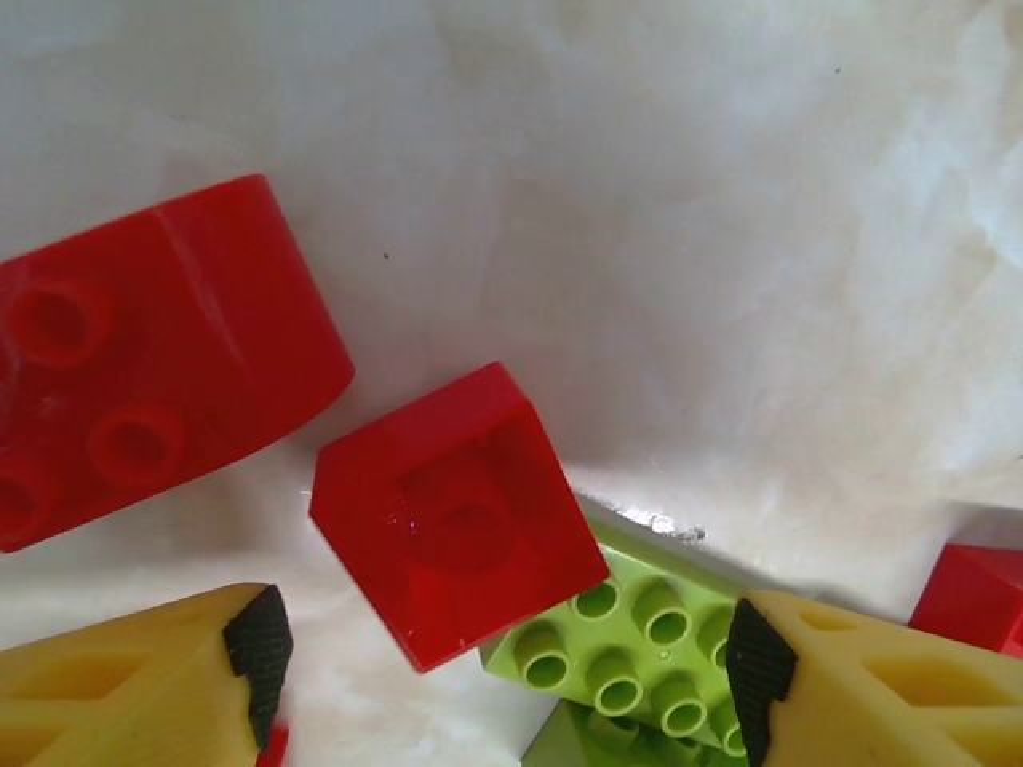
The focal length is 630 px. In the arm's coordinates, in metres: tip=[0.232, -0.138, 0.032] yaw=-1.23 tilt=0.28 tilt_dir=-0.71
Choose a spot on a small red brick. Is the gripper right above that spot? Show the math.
Small red brick: at (448, 512)
Going straight down, the gripper lands at: (506, 618)
Gap right in the image ~ -0.008 m
Gap up in the image ~ 0.019 m
Image right, in the arm's axes = (cos(yaw), sin(yaw)) = (cos(-1.23), sin(-1.23)) = (0.334, -0.942)
Image up, in the arm's axes = (-sin(yaw), cos(yaw)) = (0.942, 0.334)
Move = gap right * image right + gap up * image up = -0.008 * (0.334, -0.942) + 0.019 * (0.942, 0.334) = (0.015, 0.014) m
Target = tip + move = (0.232, -0.138) + (0.015, 0.014) = (0.247, -0.124) m
Length of the move = sqrt(0.015**2 + 0.014**2) = 0.021 m
Lined up (within 0.02 m)? 0.021 >= 0.02, so no
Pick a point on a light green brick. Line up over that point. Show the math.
Light green brick: at (640, 638)
Going straight down, the gripper lands at: (506, 618)
Gap right in the image ~ 0.027 m
Gap up in the image ~ -0.018 m
Image right, in the arm's axes = (cos(yaw), sin(yaw)) = (cos(-1.23), sin(-1.23)) = (0.334, -0.942)
Image up, in the arm's axes = (-sin(yaw), cos(yaw)) = (0.942, 0.334)
Move = gap right * image right + gap up * image up = 0.027 * (0.334, -0.942) + (-0.018) * (0.942, 0.334) = (-0.008, -0.031) m
Target = tip + move = (0.232, -0.138) + (-0.008, -0.031) = (0.224, -0.169) m
Length of the move = sqrt((-0.008)**2 + (-0.031)**2) = 0.032 m
Lined up before moving (within 0.02 m)? 0.032 >= 0.02, so no
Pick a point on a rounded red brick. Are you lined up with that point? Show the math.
Rounded red brick: at (144, 358)
Going straight down, the gripper lands at: (506, 618)
Gap right in the image ~ -0.043 m
Gap up in the image ~ 0.042 m
Image right, in the arm's axes = (cos(yaw), sin(yaw)) = (cos(-1.23), sin(-1.23)) = (0.334, -0.942)
Image up, in the arm's axes = (-sin(yaw), cos(yaw)) = (0.942, 0.334)
Move = gap right * image right + gap up * image up = -0.043 * (0.334, -0.942) + 0.042 * (0.942, 0.334) = (0.025, 0.055) m
Target = tip + move = (0.232, -0.138) + (0.025, 0.055) = (0.257, -0.083) m
Length of the move = sqrt(0.025**2 + 0.055**2) = 0.060 m
Lined up (within 0.02 m)? 0.060 >= 0.02, so no
